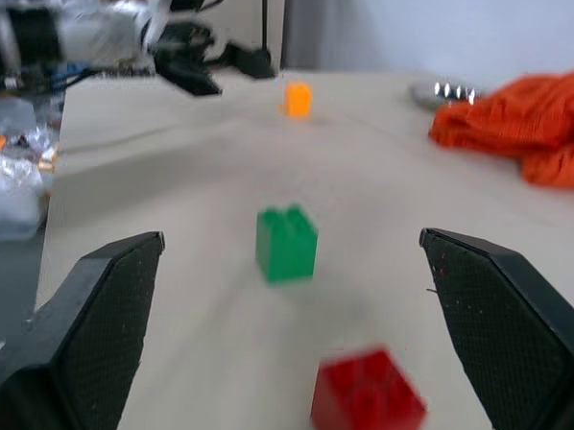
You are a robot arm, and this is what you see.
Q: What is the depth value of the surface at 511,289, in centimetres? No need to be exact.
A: 7cm
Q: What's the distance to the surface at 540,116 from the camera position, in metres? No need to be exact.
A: 0.43m
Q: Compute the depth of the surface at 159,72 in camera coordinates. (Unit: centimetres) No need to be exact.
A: 39cm
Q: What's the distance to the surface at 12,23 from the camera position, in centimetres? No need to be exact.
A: 32cm
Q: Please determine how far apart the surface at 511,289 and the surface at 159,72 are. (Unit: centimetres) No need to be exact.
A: 40cm
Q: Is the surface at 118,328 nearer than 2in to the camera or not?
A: no
